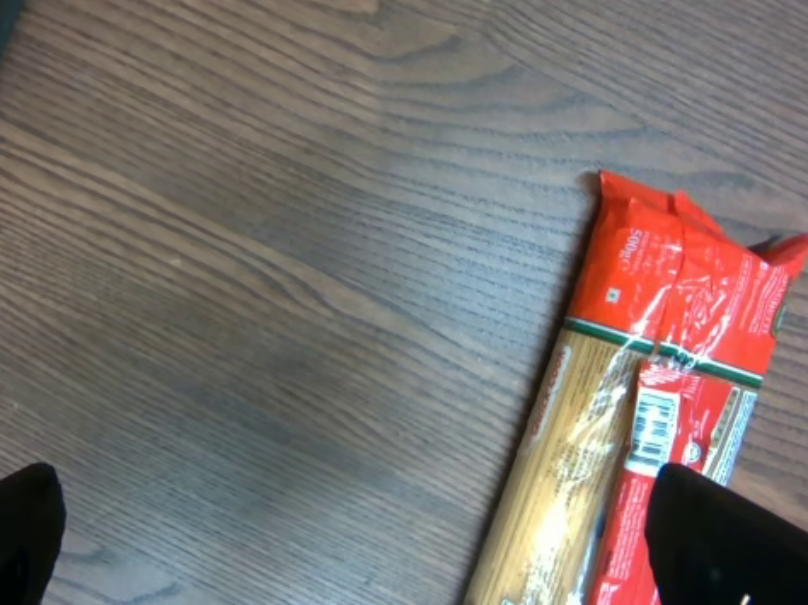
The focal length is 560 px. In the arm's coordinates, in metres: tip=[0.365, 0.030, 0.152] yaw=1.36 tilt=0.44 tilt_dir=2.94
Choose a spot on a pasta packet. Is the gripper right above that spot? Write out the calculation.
Pasta packet: pixel (679, 295)
Going straight down, the gripper lands at: (346, 366)
Error right in the image ≈ 0.130 m
Error up in the image ≈ 0.034 m
Image right, in the arm's axes = (cos(yaw), sin(yaw)) = (cos(1.36), sin(1.36)) = (0.209, 0.978)
Image up, in the arm's axes = (-sin(yaw), cos(yaw)) = (-0.978, 0.209)
Move = error right · image right + error up · image up = 0.130 · (0.209, 0.978) + 0.034 · (-0.978, 0.209) = (-0.006, 0.134) m
New position = tip + move = (0.365, 0.030) + (-0.006, 0.134) = (0.359, 0.164) m
Distance to move = √((-0.006)² + 0.134²) = 0.134 m
Lined up (within 0.02 m)? 0.134 ≥ 0.02, so no
